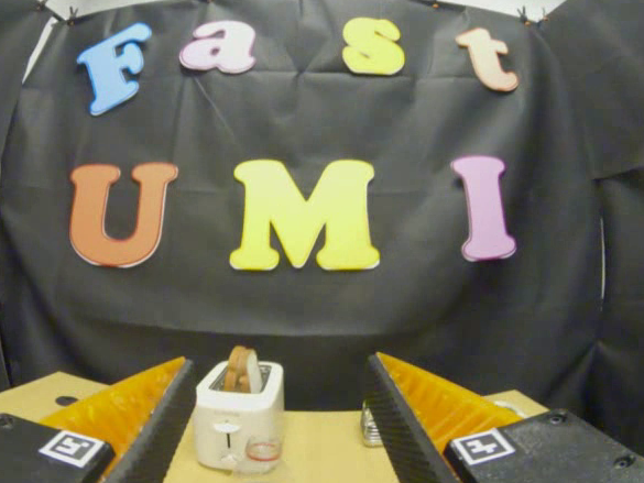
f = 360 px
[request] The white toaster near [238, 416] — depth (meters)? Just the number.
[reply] 0.427
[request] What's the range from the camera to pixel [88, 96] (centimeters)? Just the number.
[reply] 88.2
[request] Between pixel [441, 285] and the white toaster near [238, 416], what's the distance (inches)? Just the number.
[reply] 22.2
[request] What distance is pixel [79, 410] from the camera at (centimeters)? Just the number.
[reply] 8.3
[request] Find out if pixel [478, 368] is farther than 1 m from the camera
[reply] no
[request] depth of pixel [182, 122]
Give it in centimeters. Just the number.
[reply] 86.0
